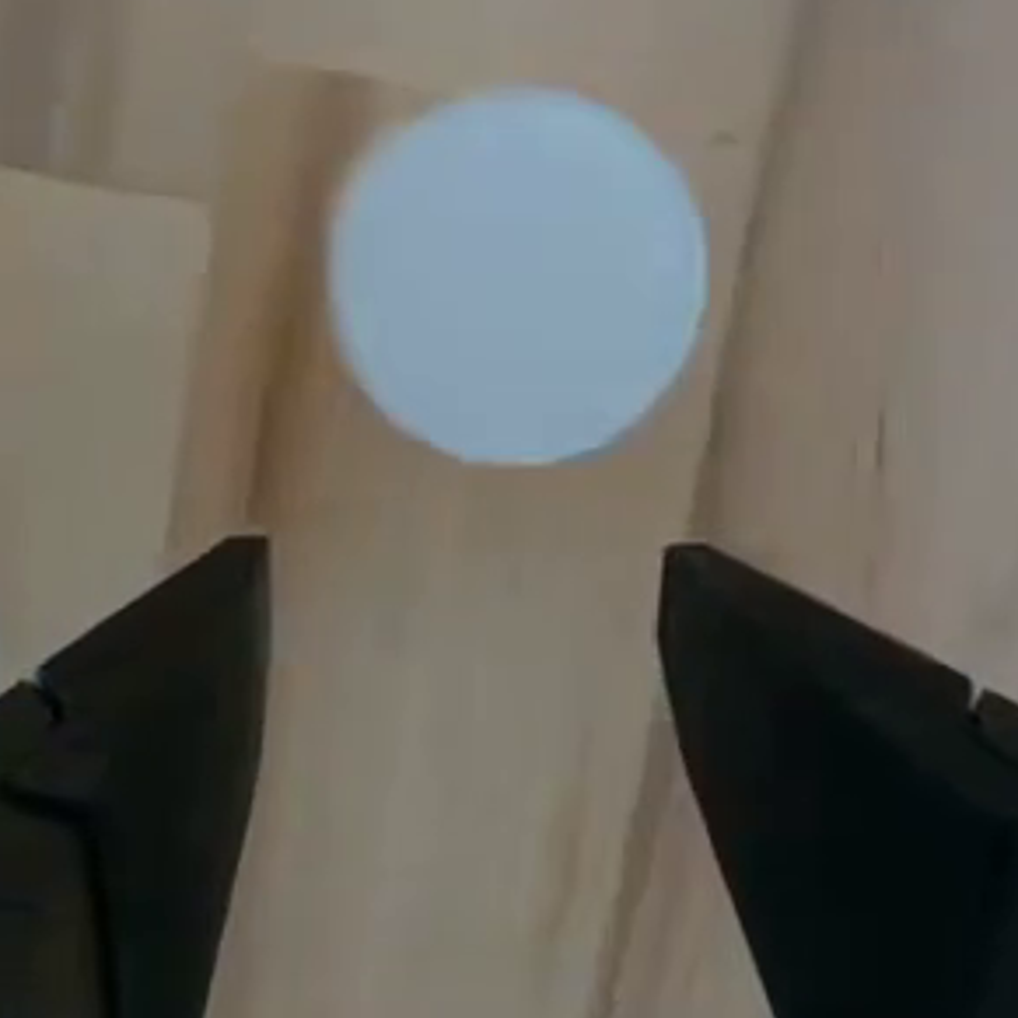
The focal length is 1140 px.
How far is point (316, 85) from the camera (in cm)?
19.8
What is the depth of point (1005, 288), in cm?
20.4
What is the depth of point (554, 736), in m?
0.210
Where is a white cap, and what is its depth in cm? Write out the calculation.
Location: (515, 278)
Opposite edges: (327, 276), (708, 276)
Size in the image = 708 − 327 = 381 px
Actual size ≈ 4.6 cm
Distance from the camera = focal length × actual size / size in the image = 1140 × 4.6 / 381 = 13.8 cm
